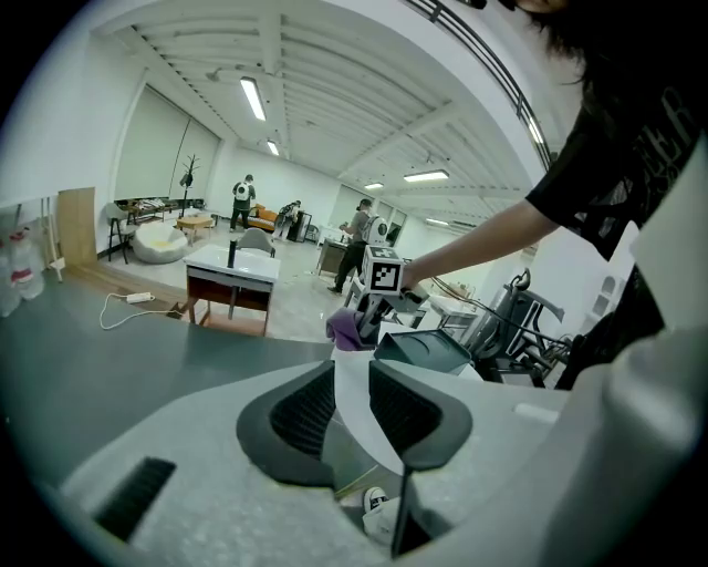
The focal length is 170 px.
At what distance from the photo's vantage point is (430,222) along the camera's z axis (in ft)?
16.066

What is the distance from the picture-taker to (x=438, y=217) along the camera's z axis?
4704mm

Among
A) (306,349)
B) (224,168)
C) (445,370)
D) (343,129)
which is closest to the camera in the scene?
(445,370)

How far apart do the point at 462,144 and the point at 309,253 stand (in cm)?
434.0

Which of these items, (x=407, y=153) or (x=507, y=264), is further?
(x=407, y=153)

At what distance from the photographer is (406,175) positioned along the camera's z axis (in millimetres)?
3222

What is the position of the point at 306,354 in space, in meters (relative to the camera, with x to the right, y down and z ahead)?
(-0.350, 0.548, 1.134)

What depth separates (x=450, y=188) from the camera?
11.126 ft

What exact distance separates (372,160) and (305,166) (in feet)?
8.265

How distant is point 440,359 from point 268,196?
20.295ft

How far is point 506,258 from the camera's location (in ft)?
5.946

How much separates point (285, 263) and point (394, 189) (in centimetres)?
402.6

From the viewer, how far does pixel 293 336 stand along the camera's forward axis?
65.14 inches

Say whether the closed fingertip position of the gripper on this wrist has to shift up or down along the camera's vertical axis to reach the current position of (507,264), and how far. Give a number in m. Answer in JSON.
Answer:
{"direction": "up", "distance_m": 0.263}

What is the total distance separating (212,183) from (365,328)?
6.316m

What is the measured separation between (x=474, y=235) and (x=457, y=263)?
6.0cm

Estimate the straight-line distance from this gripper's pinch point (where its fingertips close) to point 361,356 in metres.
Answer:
0.324

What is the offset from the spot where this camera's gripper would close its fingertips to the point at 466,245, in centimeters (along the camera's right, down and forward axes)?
(19.8, -11.7, 16.4)

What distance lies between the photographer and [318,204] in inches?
210.78

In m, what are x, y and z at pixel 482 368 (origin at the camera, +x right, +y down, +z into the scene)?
(1.104, 0.766, 1.140)

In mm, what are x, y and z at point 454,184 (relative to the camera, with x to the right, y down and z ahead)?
(2232, -2155, 3156)

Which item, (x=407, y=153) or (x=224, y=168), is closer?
(x=407, y=153)

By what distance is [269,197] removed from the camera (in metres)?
4.876

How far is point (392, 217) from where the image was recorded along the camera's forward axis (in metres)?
5.152

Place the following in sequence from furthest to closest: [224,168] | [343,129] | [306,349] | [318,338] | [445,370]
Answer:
[224,168] > [343,129] > [318,338] > [306,349] > [445,370]

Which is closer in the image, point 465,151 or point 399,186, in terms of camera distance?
point 465,151

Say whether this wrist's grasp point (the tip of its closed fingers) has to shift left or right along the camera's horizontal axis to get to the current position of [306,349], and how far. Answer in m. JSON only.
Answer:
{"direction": "left", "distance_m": 0.370}
